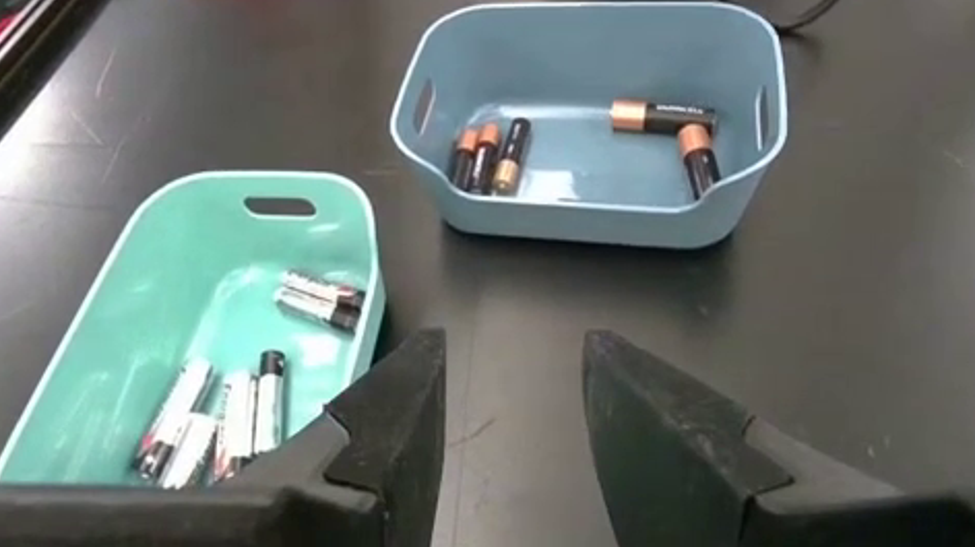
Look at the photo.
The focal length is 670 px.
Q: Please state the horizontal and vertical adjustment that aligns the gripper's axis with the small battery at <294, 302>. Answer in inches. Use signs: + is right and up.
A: [-3.2, -2.7]
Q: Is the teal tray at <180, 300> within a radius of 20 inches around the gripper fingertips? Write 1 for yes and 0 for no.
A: 1
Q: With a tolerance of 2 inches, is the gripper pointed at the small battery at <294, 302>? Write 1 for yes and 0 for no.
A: 0
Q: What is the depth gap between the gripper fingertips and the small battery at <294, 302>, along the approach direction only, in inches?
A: 6.8
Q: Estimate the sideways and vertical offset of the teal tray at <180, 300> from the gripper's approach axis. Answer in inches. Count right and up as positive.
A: [-5.2, -2.7]
